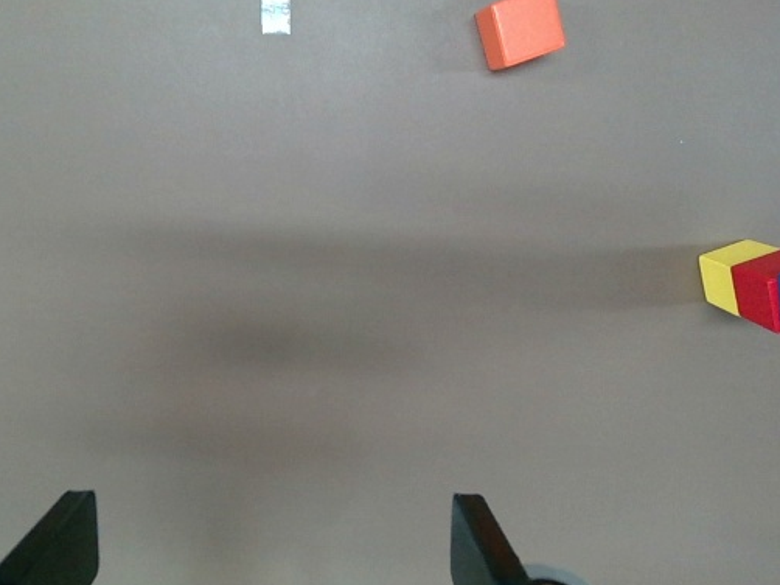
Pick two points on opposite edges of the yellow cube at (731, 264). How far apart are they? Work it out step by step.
Physical size ≈ 6.5 cm
Edges: (709, 302), (746, 239)
Size in the image = √((746 - 709)² + (302 - 239)²) = 73 px
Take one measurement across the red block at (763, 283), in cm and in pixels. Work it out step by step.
Physical size ≈ 6.2 cm
Edges: (752, 321), (773, 253)
Size in the image = √((773 - 752)² + (321 - 253)²) = 71 px
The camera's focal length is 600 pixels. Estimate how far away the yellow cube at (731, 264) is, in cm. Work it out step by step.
Depth = focal length × physical size / size in the image = 600 × 6.5 / 73 = 53.4 cm
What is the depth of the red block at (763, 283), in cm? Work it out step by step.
Depth = focal length × physical size / size in the image = 600 × 6.2 / 71 = 52.4 cm
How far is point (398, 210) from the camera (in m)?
0.555
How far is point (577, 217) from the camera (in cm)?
55.5
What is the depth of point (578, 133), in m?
0.534
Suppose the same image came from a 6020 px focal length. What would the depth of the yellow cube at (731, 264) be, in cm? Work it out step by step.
Depth = focal length × physical size / size in the image = 6020 × 6.5 / 73 = 536.0 cm
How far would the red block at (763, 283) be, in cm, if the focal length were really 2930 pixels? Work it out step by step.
Depth = focal length × physical size / size in the image = 2930 × 6.2 / 71 = 255.9 cm
